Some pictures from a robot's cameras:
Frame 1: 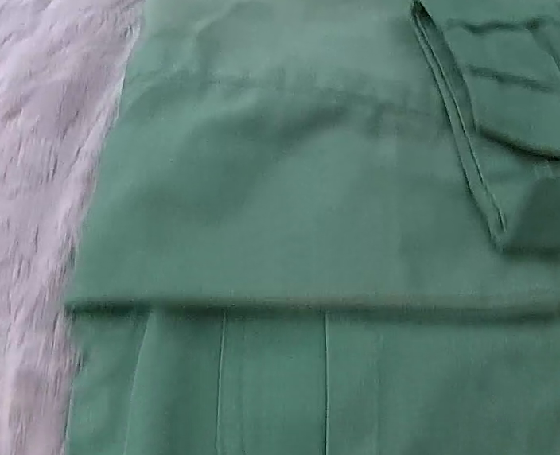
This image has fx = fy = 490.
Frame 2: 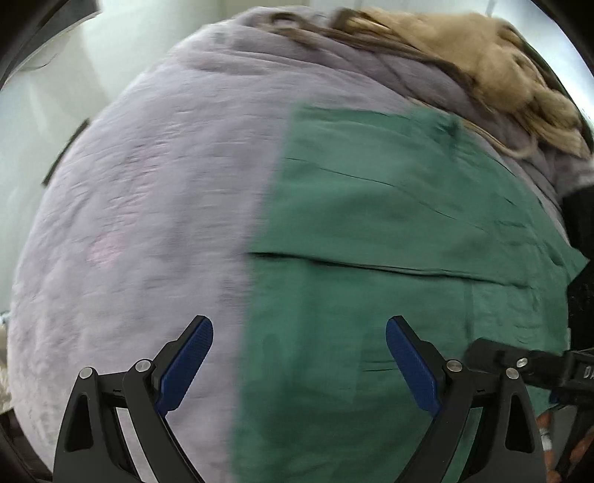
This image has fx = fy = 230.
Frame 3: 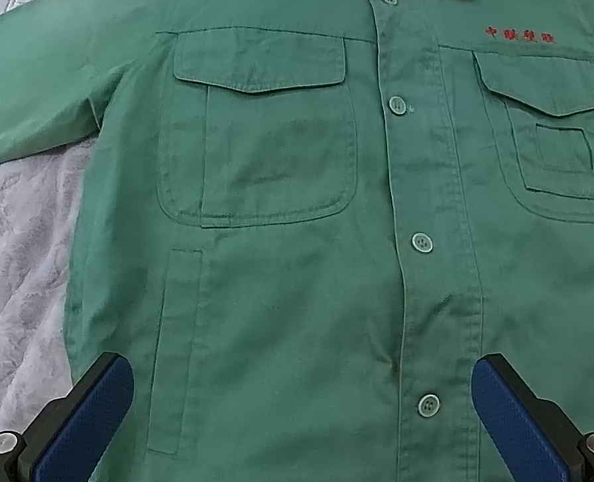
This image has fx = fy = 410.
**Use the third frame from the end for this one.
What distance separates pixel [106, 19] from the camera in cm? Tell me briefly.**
About 27.5cm from the camera.

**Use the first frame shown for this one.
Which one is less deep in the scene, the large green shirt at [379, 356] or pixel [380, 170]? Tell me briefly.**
Should be the large green shirt at [379, 356].

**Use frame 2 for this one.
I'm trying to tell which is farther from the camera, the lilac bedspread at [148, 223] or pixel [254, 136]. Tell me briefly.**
Probably pixel [254, 136].

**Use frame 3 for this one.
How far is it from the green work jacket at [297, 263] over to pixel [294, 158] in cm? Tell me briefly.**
About 7.0cm apart.

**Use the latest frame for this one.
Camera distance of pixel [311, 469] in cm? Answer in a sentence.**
It's roughly 20.8cm from the lens.

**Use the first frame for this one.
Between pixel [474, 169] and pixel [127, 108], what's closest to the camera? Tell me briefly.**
Closer: pixel [474, 169]

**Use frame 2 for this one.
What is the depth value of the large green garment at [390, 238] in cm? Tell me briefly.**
About 21.1cm.

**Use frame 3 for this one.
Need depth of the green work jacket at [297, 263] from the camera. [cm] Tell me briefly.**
Around 24.2cm.

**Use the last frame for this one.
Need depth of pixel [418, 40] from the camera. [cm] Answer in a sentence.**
It's roughly 29.7cm from the lens.

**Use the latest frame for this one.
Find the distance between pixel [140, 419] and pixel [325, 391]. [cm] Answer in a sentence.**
It comes to 11.4cm.

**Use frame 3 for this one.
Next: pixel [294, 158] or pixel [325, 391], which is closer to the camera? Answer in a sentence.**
It's pixel [325, 391].

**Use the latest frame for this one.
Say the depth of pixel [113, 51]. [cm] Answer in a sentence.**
That's 30.9cm.

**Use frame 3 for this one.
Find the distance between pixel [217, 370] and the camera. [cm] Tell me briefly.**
Approximately 22.6cm.

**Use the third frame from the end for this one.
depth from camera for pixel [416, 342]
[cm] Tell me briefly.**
Somewhere near 16.3cm.

